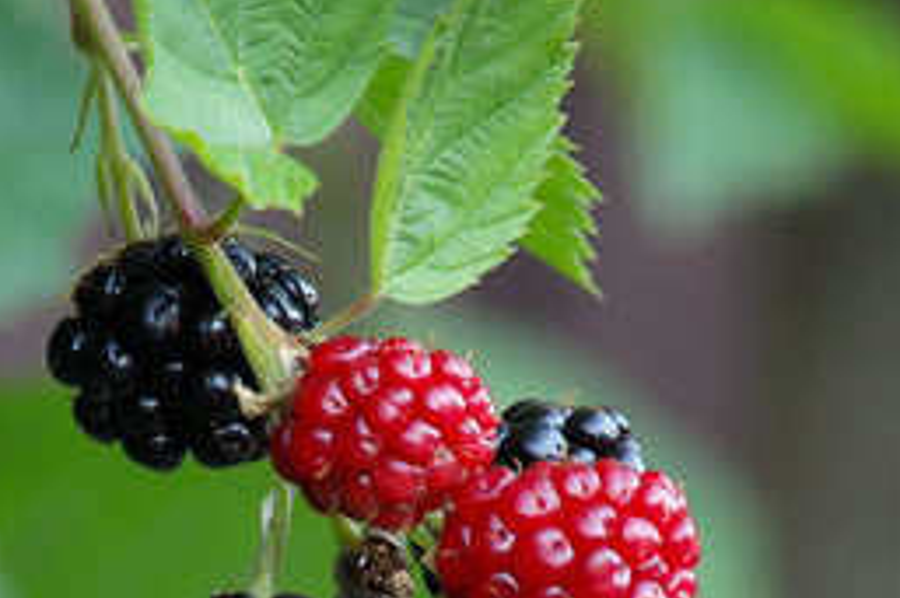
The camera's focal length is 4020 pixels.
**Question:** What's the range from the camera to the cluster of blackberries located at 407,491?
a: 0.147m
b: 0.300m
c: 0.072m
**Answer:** b

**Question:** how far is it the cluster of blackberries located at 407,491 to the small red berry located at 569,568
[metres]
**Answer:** 0.013m

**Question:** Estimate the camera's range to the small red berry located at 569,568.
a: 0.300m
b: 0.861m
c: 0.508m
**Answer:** a

